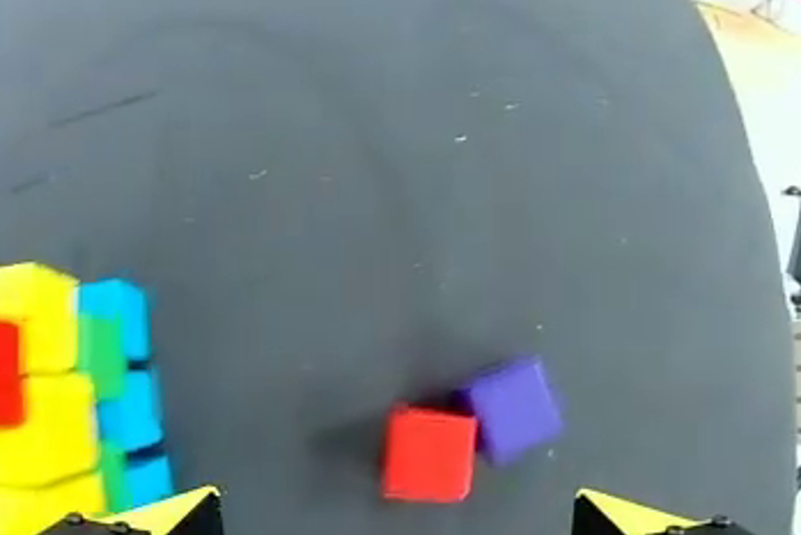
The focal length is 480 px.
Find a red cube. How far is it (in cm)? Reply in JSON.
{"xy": [430, 446], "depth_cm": 16.3}
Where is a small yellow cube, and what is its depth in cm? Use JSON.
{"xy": [12, 515], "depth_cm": 9.8}
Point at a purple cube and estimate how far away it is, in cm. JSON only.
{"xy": [512, 400], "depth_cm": 17.2}
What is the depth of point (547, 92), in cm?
22.3
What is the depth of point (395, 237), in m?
0.208
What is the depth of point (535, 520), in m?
0.197
